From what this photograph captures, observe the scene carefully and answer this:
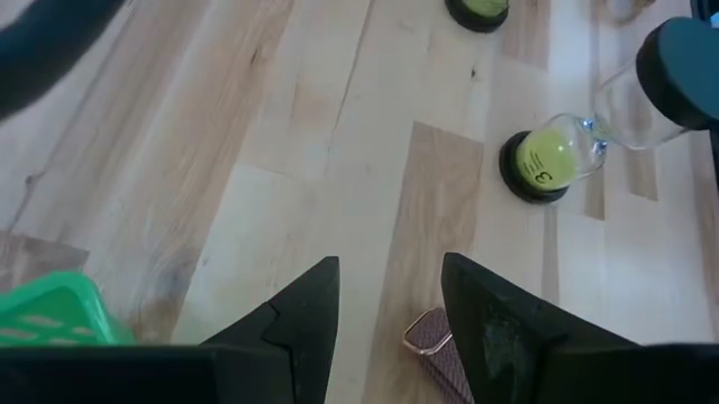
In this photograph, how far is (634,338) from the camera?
207 mm

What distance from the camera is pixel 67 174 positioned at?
6.40 inches

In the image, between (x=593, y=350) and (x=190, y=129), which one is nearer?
(x=593, y=350)

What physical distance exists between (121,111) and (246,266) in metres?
0.10

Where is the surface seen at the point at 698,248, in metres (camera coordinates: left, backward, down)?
(-0.224, -0.239, 0.029)

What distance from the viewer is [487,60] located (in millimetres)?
244

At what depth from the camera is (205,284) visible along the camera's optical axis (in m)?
0.16

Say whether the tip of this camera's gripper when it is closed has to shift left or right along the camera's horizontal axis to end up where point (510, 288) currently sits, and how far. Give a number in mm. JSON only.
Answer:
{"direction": "right", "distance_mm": 23}

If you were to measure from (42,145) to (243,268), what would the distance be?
0.350 ft

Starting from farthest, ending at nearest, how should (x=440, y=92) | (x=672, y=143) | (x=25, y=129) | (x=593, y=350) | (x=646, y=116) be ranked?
(x=672, y=143)
(x=440, y=92)
(x=25, y=129)
(x=646, y=116)
(x=593, y=350)

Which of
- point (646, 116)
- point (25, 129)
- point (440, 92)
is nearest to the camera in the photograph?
point (646, 116)

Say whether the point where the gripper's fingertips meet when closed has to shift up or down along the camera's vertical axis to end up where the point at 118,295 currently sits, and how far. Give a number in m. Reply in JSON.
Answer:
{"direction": "down", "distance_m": 0.019}

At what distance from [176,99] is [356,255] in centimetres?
12.2

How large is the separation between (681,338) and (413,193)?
0.604 ft

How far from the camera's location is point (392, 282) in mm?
184

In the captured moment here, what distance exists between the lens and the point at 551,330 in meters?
0.06

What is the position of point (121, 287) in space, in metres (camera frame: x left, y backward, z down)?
(0.103, -0.155, 0.035)

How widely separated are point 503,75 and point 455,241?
0.12 meters

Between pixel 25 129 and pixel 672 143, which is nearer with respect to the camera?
pixel 25 129

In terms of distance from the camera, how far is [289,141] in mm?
193

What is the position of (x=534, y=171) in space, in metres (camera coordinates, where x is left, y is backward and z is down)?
(-0.097, -0.204, -0.019)

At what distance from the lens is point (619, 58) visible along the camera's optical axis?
278 mm

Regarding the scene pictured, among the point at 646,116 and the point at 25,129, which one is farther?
the point at 25,129

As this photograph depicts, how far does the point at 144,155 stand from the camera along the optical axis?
0.17 metres

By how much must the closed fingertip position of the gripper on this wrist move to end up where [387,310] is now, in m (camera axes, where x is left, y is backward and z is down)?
(-0.002, -0.069, 0.032)

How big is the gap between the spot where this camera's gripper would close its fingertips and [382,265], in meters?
0.08

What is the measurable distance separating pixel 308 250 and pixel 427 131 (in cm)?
10.0
